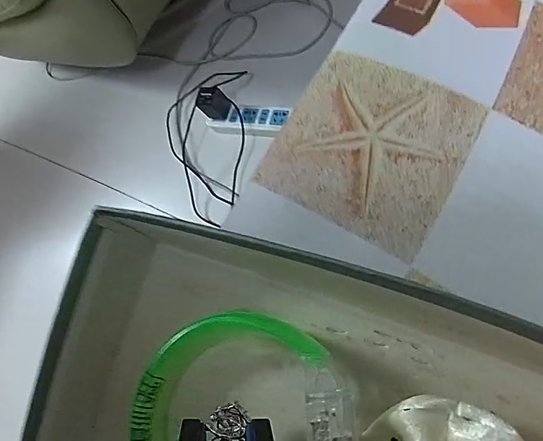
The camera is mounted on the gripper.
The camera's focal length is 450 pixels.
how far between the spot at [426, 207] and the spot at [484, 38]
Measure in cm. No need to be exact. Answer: About 7 cm apart.
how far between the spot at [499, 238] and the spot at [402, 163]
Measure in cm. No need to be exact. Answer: About 4 cm apart.
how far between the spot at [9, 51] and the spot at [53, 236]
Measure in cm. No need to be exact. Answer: About 54 cm apart.
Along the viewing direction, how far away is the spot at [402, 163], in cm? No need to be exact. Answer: Roughly 14 cm.
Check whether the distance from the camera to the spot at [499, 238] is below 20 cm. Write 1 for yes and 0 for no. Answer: 1
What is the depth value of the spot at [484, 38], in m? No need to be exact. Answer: Around 0.14 m.
